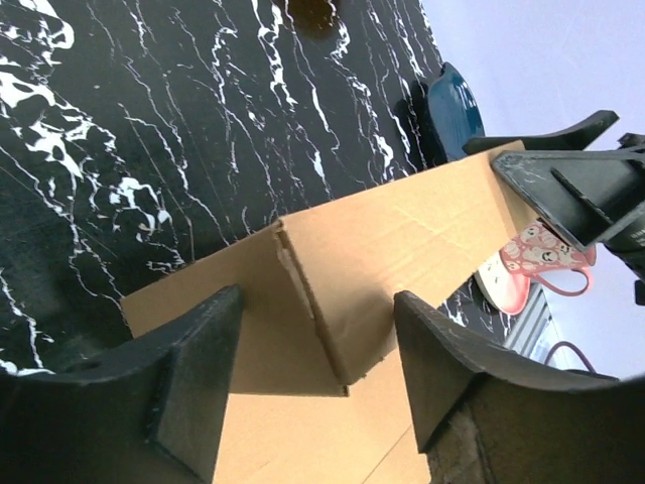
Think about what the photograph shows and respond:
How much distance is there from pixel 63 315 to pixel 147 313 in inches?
2.26

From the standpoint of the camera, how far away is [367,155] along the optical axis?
18.30 inches

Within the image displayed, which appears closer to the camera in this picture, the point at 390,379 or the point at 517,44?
the point at 390,379

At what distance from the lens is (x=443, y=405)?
85 mm

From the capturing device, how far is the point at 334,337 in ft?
0.437

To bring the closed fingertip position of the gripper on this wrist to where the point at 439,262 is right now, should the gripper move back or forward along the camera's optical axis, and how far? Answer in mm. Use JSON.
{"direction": "forward", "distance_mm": 39}

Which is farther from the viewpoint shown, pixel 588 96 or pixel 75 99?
pixel 588 96

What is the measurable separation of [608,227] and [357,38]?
0.382 m

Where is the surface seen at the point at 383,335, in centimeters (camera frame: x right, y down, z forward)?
(2.3, 3.4, 14.9)

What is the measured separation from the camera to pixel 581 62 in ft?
1.946

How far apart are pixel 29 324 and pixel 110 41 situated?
0.662 feet

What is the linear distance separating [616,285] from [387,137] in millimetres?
517

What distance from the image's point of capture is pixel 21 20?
245 millimetres

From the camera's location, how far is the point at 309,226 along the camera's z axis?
139mm

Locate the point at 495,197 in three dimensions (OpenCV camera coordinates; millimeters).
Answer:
(109, -31, 249)

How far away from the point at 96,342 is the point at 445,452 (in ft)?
0.755

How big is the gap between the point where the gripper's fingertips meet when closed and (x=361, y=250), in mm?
24

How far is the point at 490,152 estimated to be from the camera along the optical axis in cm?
25.9

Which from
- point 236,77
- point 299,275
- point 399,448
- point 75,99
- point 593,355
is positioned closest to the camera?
point 299,275

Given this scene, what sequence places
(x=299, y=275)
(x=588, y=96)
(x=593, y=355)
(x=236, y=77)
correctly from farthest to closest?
(x=593, y=355)
(x=588, y=96)
(x=236, y=77)
(x=299, y=275)

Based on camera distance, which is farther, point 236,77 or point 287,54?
point 287,54

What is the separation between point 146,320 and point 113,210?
0.281 ft

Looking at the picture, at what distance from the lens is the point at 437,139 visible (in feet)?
1.751

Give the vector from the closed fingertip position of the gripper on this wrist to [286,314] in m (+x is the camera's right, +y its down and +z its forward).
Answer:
(-0.011, 0.005, -0.009)

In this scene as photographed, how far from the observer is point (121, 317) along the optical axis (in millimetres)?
254

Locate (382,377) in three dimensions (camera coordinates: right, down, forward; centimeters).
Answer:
(6.2, 13.9, 41.3)

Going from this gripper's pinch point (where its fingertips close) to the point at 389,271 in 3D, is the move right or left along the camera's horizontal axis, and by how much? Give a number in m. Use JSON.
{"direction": "right", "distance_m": 0.029}
